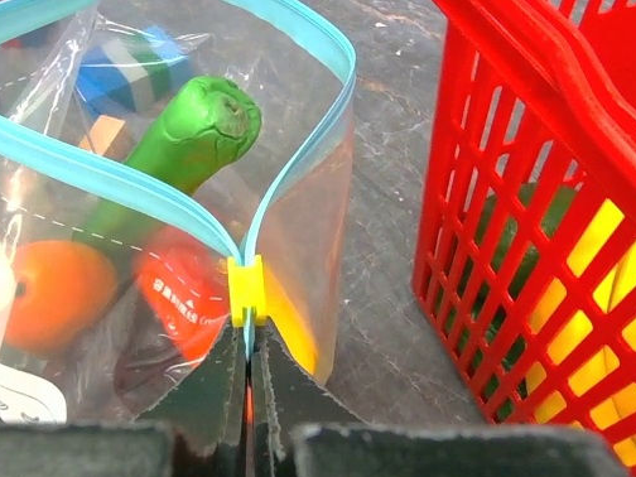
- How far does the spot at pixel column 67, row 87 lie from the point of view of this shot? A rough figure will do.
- Looks like 209 millimeters.
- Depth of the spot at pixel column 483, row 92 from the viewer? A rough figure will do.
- About 222 millimeters from the camera.
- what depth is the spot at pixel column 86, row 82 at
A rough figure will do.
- The spot at pixel column 86, row 82 sits about 213 millimeters away.
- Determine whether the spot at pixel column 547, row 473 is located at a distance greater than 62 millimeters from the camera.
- Nope.
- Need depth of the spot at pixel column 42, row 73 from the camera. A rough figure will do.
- About 204 millimeters from the camera.
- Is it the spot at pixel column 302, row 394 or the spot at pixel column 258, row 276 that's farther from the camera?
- The spot at pixel column 258, row 276, it's more distant.
